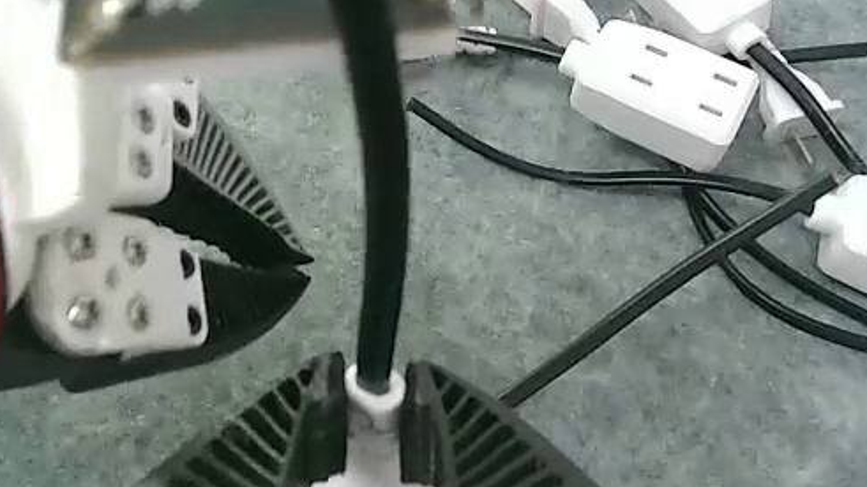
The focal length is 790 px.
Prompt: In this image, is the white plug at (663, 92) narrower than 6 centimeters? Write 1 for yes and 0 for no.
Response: 1

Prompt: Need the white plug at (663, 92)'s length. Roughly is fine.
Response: I make the white plug at (663, 92) about 6 centimeters.

